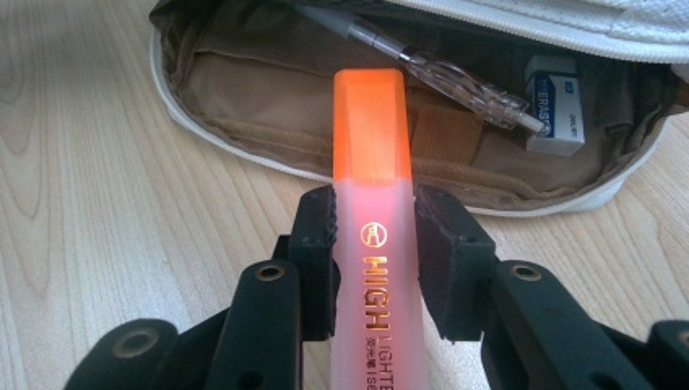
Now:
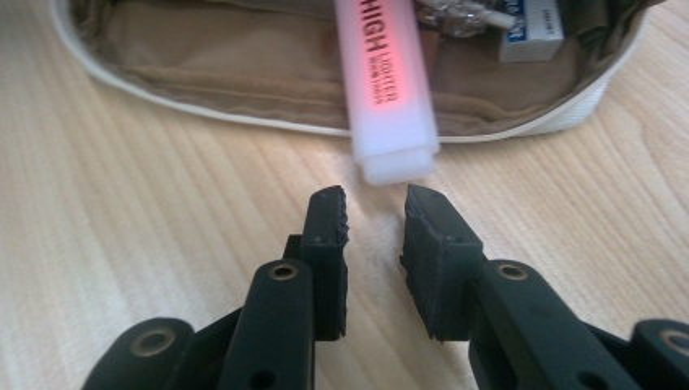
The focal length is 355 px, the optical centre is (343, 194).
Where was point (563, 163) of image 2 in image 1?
[581, 248]
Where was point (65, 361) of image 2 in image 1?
hidden
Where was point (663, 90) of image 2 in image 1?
[680, 191]
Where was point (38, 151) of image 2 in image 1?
[123, 180]
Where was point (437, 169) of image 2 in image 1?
hidden
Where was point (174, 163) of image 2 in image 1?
[239, 205]
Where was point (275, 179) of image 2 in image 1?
hidden
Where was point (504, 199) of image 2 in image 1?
hidden
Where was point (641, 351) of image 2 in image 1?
on the gripper
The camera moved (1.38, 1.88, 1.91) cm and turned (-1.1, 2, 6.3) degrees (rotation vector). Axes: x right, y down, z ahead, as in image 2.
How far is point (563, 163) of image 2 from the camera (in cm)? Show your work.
Match in image 1: (581, 248)
Lens distortion: small
Without the rotation = (581, 248) rotated by (1.1, -2, -6.3) degrees = (567, 215)
Shift in y = 215 - 163 = 52 px
Pixels from centre = 215 - 194 = 21 px
Depth = (focal length · move down - pixels from centre · move ahead) / shift = (355 · 1.88 - 21 · 1.91) / 52 = (667.4 - 40.11) / 52 = 627.29 / 52 = 12.1 cm
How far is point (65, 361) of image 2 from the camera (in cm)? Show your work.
Match in image 1: hidden, so can't triangulate
Depth ≈ 10.9 cm
